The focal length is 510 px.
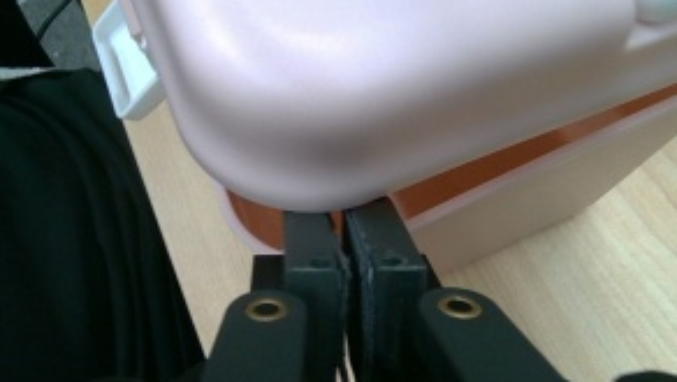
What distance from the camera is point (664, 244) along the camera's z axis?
0.238m

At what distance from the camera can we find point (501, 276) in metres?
0.239

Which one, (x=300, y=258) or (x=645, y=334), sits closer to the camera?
(x=300, y=258)

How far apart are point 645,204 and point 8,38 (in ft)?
1.567

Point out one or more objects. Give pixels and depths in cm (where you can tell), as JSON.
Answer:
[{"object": "white latch", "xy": [119, 59]}, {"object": "pink lid", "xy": [355, 38], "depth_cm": 7.8}]

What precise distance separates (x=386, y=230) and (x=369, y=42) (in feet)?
0.101

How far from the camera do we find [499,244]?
225 mm

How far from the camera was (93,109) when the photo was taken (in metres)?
0.322

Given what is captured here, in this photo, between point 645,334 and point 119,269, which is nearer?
point 645,334

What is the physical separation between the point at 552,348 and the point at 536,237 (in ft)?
0.163

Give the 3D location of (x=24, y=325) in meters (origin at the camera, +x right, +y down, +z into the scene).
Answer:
(-0.151, 0.065, 0.228)

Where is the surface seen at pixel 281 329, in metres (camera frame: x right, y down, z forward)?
(-0.007, 0.018, 0.065)

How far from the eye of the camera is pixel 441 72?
0.079 m

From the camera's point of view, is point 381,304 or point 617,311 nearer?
point 381,304

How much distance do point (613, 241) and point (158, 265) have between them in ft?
0.764

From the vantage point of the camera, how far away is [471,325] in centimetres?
6.7

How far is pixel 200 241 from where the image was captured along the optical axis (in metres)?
0.258

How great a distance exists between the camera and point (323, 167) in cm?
8.4
